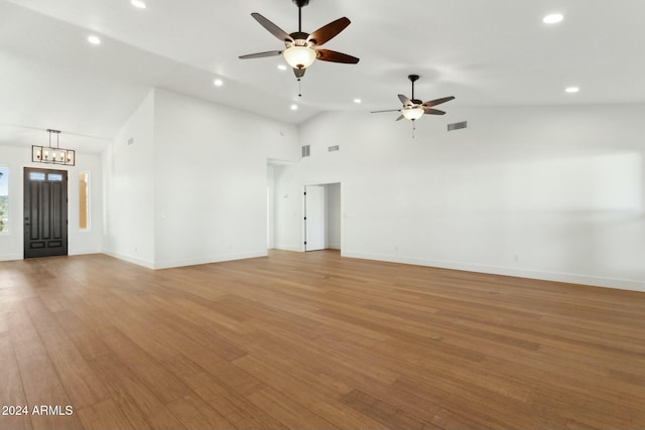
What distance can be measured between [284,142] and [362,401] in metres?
8.60

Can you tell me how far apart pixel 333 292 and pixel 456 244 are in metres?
3.54

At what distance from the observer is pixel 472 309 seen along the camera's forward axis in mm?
4035

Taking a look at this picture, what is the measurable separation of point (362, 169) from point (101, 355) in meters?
7.09

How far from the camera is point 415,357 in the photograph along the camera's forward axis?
2.70m

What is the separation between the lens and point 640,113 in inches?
198

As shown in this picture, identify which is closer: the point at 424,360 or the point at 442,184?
the point at 424,360

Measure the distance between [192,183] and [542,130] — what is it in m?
7.75

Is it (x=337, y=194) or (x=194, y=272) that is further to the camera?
(x=337, y=194)

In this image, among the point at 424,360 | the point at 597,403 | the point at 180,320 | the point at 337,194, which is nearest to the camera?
the point at 597,403

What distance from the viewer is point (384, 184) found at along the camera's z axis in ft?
26.5

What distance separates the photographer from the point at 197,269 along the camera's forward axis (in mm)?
6891

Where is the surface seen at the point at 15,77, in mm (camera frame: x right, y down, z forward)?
(-5816, -2617, 5695)

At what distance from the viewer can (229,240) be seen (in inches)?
323

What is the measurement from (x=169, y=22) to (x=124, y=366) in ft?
13.6

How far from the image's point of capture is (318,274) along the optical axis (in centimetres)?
638

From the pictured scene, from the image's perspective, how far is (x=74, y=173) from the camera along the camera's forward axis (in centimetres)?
972

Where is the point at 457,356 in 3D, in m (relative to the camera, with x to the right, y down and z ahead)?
(1.21, 1.28, 2.71)

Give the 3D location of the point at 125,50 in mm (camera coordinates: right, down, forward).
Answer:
(-3496, -2915, 5332)

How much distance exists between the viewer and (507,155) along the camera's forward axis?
6223mm

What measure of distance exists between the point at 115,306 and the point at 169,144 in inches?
166

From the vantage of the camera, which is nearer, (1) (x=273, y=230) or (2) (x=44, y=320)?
(2) (x=44, y=320)

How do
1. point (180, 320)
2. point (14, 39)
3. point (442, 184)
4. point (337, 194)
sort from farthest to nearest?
point (337, 194)
point (442, 184)
point (14, 39)
point (180, 320)
